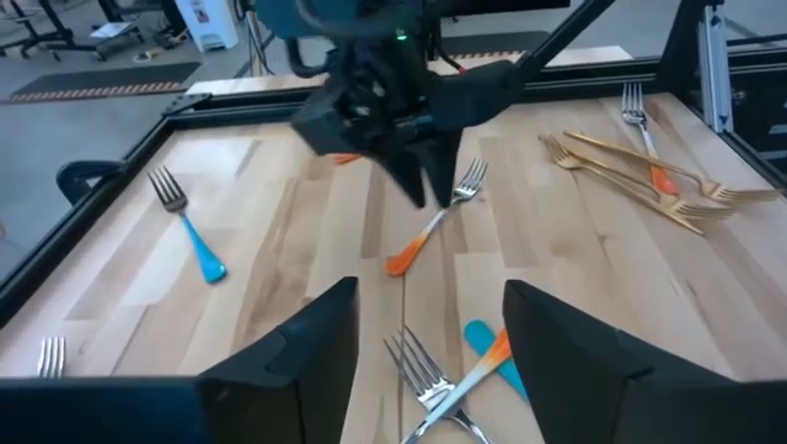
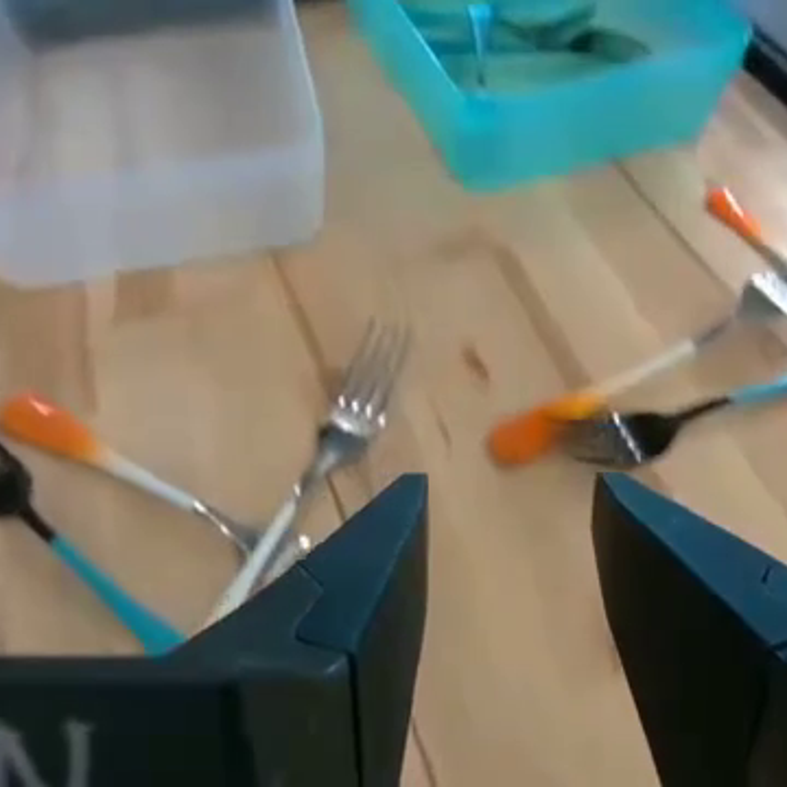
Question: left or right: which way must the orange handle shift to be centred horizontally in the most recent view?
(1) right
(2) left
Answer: 1

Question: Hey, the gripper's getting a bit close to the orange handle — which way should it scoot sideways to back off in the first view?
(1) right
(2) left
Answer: 2

